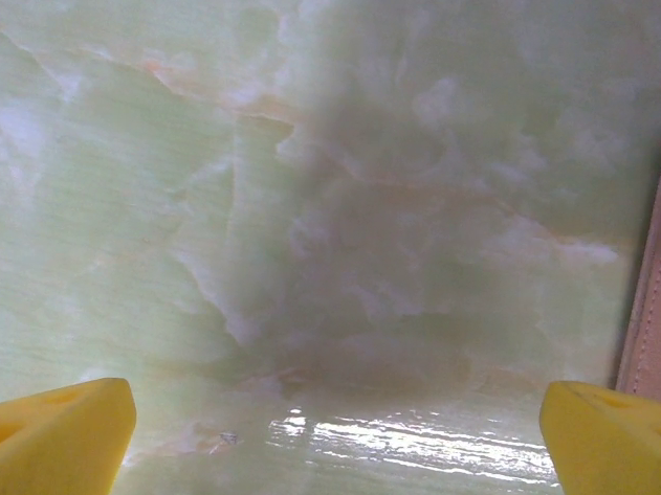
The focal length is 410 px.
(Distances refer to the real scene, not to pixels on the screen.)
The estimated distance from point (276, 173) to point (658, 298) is 12 cm.
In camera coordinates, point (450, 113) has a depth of 12 cm.
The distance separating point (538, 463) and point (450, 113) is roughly 11 cm.
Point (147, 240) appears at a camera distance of 12 cm.
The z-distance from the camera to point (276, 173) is 12 cm.
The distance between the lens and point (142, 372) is 12 cm.
